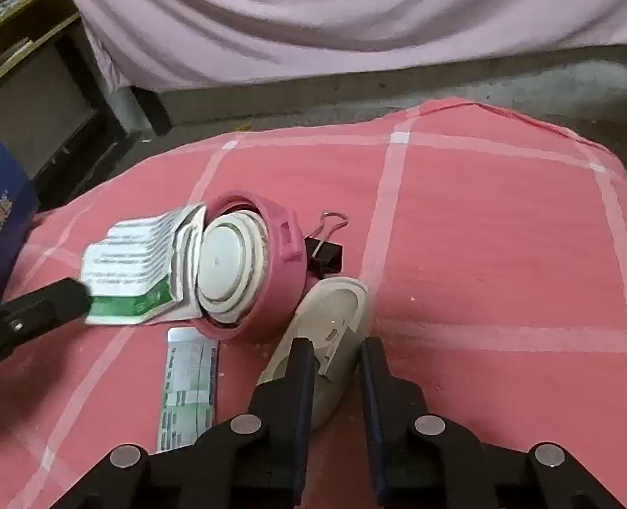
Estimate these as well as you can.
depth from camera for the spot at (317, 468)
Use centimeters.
10.4 cm.

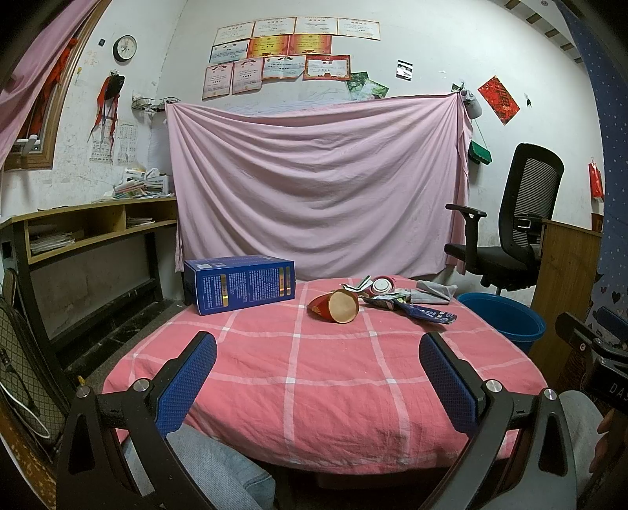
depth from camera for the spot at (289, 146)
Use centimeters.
114.4 cm.

